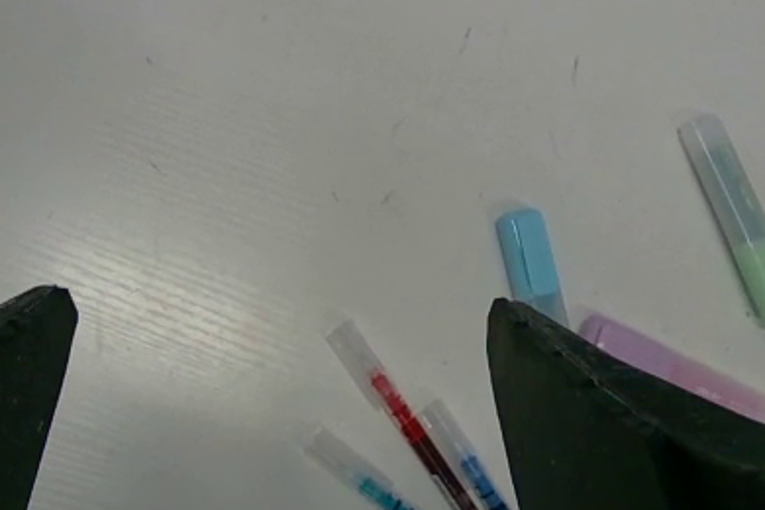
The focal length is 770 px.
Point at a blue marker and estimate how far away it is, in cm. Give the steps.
Position in the image: (522, 228)
Opposite edges: (509, 274), (554, 264)
Apparent size = √((554 − 509)² + (274 − 264)²) = 46 px
Real size ≈ 2.4 cm
Distance = focal length × real size / apparent size = 770 × 2.4 / 46 = 40.2 cm
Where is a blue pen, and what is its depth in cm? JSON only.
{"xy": [326, 448], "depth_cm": 36.3}
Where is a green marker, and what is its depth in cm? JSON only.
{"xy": [762, 261], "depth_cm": 41.2}
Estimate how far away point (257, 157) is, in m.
0.387
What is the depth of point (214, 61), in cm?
39.4
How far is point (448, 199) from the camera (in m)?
0.396
